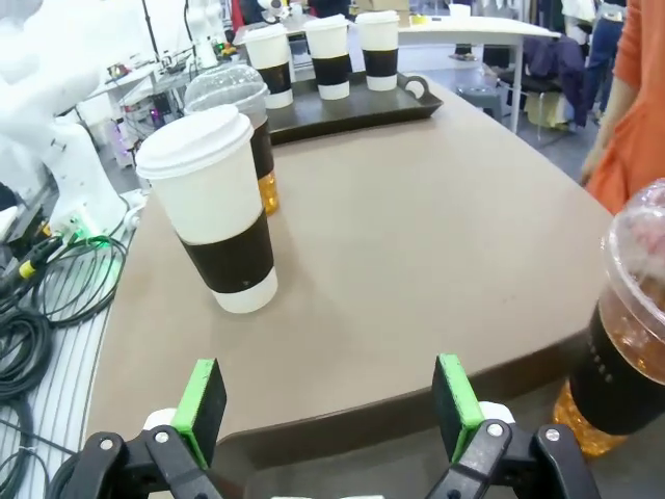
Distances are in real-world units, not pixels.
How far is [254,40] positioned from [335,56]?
0.160 meters

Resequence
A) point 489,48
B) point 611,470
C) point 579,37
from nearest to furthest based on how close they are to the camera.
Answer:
point 611,470, point 579,37, point 489,48

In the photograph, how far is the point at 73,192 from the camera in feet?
2.124

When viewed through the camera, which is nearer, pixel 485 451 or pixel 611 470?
pixel 485 451

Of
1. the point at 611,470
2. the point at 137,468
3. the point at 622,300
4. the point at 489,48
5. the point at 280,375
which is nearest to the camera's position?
the point at 137,468

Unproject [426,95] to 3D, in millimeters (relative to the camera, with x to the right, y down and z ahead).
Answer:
(175, -311, 650)

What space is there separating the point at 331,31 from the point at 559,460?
0.733 metres

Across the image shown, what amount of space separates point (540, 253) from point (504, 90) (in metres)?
2.957

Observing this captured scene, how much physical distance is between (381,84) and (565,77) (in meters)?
2.312

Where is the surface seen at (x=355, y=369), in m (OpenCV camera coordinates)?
(0.017, 0.083, 0.278)

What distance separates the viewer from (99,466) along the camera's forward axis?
71 mm

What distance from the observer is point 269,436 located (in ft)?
0.711

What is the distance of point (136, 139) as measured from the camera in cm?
245.5

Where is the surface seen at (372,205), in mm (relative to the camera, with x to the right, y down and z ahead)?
(45, -64, 437)

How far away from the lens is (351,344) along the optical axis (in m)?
0.296

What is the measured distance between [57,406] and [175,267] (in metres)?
0.311

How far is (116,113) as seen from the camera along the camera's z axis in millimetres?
2154

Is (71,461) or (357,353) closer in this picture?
(357,353)

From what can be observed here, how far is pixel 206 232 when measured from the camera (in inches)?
10.35

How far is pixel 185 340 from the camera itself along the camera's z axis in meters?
0.317

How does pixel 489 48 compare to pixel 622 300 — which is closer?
pixel 622 300

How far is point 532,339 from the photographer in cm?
27.3

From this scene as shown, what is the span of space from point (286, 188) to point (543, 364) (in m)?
0.374
